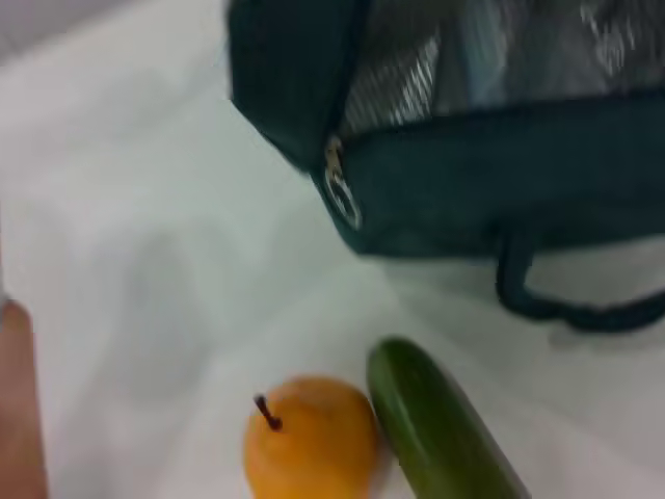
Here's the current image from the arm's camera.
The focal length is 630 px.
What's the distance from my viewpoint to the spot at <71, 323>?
roughly 18.7 in
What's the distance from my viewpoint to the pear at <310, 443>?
roughly 12.1 in
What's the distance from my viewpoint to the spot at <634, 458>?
roughly 12.9 in
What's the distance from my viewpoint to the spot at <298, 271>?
roughly 17.9 in
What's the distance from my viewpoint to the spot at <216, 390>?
roughly 16.1 in
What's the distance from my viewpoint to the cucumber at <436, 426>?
roughly 12.8 in
